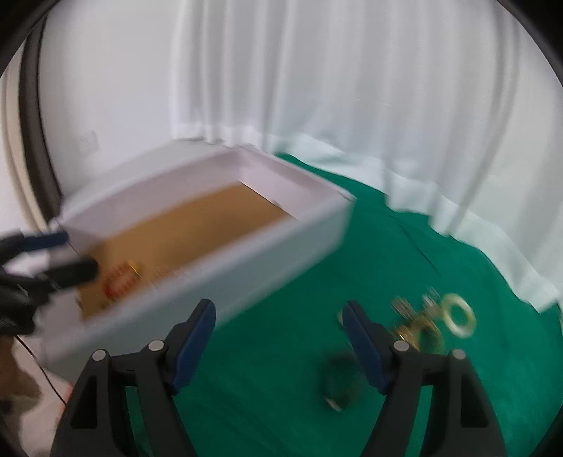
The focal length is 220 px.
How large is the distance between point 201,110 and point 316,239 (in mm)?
821

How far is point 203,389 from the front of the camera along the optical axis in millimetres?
177

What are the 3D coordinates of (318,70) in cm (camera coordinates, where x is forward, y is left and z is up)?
(38.5, -8.9, 40.2)

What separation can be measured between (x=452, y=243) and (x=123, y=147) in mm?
1230

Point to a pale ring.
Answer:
(457, 318)

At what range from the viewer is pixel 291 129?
58.2 centimetres

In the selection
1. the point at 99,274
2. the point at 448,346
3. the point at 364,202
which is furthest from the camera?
the point at 364,202

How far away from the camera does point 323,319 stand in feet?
0.864

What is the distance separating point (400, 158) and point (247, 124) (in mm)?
528

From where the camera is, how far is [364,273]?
0.327 metres

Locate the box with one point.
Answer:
(246,246)

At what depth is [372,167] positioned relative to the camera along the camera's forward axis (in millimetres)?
518

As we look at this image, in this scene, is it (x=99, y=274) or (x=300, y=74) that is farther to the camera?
(x=300, y=74)

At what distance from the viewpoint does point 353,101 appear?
40.5 cm

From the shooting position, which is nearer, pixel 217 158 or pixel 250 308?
pixel 250 308

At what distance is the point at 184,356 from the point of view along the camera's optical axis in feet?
0.220

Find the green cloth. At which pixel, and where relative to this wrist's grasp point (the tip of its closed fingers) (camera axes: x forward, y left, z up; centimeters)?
(281, 368), offset (8.1, 0.0, -10.6)

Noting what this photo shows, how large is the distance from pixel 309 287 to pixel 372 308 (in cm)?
10.0

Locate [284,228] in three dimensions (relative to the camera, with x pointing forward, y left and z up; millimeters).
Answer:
(246, -4, 14)

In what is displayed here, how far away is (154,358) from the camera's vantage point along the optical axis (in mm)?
60
